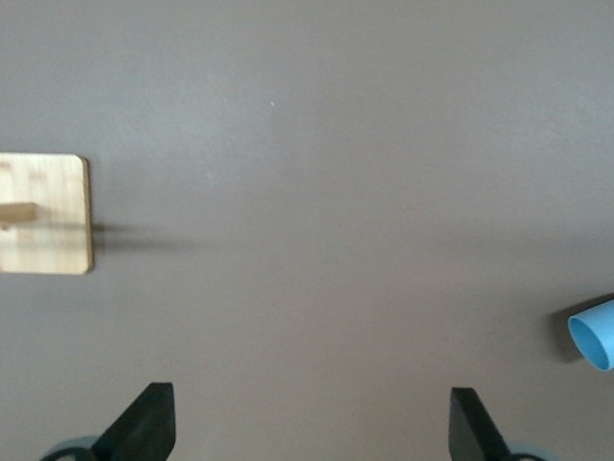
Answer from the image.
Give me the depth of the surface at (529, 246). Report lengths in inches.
23.8 inches
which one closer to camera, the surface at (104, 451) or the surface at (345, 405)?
The surface at (104, 451)
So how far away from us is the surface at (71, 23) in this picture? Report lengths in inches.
24.7 inches
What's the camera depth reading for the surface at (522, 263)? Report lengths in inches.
23.9 inches
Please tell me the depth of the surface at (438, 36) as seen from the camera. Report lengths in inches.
23.0 inches
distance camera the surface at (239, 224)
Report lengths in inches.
25.2 inches
